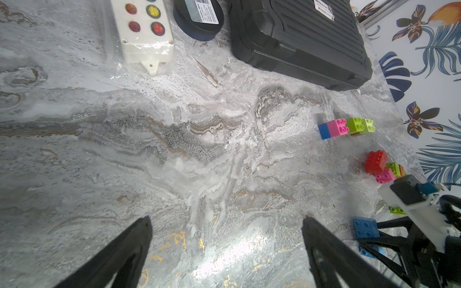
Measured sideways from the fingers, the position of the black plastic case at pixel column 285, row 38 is 9.1 cm right.
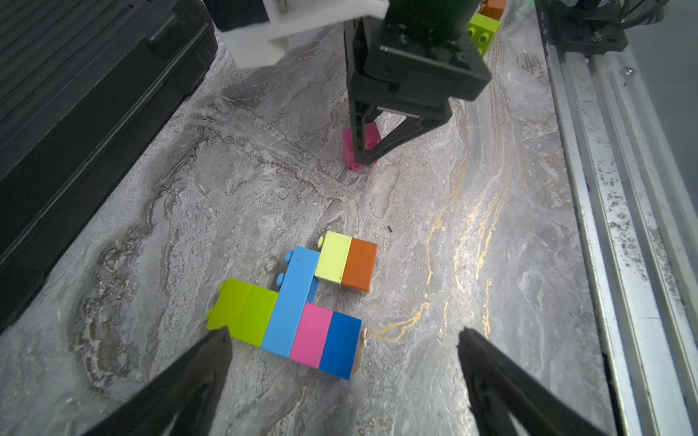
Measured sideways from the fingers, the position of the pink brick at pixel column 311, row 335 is 2.0 cm left.
